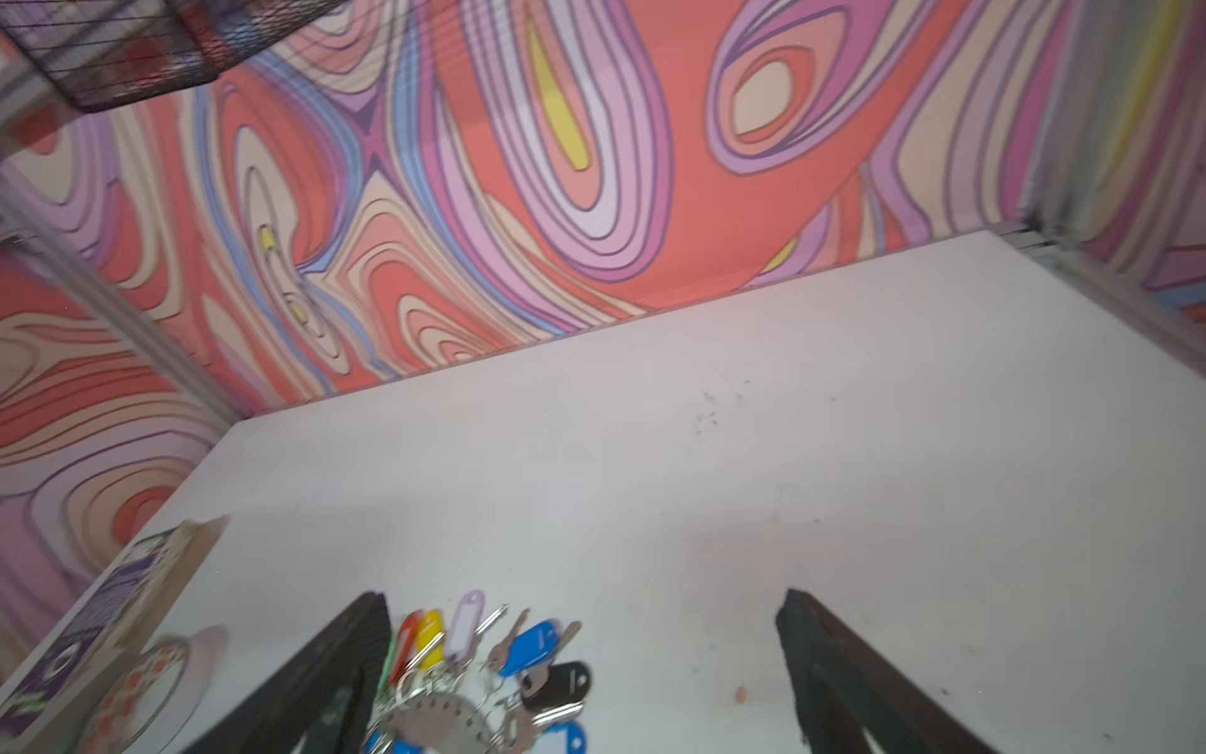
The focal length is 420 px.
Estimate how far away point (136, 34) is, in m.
0.443
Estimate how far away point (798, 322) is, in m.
0.438
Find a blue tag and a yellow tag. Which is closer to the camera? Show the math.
Blue tag: pixel (534, 645), depth: about 29.8 cm
Yellow tag: pixel (433, 621), depth: about 34.0 cm
Comparison: 29.8 < 34.0
Closer to the camera: blue tag
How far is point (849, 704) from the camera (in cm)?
7.2
